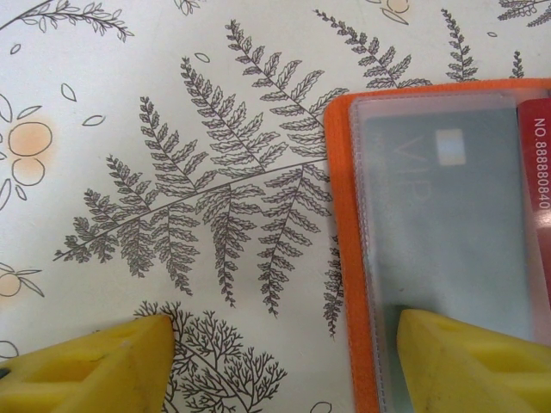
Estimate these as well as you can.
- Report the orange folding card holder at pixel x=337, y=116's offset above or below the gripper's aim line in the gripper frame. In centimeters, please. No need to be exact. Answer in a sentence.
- For the arm to point straight at the orange folding card holder at pixel x=337, y=116, its up/down shift in the gripper's own frame is 5 cm up.
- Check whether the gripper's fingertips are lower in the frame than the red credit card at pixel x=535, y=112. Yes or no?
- Yes.
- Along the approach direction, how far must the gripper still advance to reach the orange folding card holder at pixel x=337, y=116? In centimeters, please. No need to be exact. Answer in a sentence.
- The forward distance from the fingertips along the approach axis to the orange folding card holder at pixel x=337, y=116 is 4 cm.
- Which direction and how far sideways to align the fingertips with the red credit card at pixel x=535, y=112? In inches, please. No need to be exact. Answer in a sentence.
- Compared with the fingertips, the red credit card at pixel x=535, y=112 sits off to the side by 3 in right.
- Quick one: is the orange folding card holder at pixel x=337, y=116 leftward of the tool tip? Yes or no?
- No.
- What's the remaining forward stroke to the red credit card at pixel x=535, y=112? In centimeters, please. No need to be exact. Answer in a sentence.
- Projected onto the approach axis, the distance from the fingertips to the red credit card at pixel x=535, y=112 comes to 3 cm.
